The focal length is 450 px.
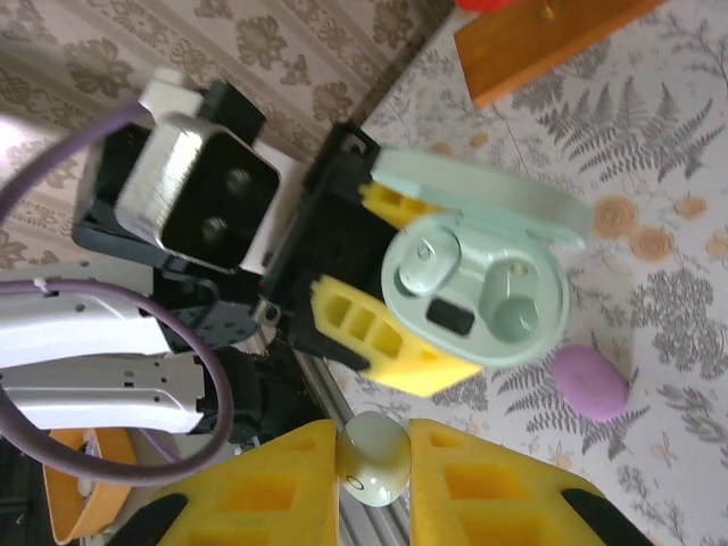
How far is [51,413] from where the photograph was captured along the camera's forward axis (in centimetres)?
35.1

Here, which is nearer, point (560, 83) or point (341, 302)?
point (341, 302)

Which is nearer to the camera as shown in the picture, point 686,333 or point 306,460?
point 306,460

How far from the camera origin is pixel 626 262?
366 mm

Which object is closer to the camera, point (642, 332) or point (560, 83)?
point (642, 332)

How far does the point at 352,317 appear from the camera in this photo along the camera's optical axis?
0.514 ft

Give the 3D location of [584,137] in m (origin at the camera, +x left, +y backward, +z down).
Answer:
(-0.207, -0.422, -0.130)

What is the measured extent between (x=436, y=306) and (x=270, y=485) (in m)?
0.077

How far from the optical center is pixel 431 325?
0.443 ft

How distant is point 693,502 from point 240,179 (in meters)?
0.352

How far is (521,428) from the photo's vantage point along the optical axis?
378 mm

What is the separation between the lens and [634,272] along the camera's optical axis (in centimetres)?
36.0

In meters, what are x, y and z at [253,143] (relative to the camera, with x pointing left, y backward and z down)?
(0.042, -0.161, -0.047)

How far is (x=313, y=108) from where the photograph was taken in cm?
66.9

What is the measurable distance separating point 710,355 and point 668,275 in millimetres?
65

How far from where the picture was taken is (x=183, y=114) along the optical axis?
14.0 cm

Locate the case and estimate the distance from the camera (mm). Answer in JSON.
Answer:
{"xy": [472, 290], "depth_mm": 130}

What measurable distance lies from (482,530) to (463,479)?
1.3cm
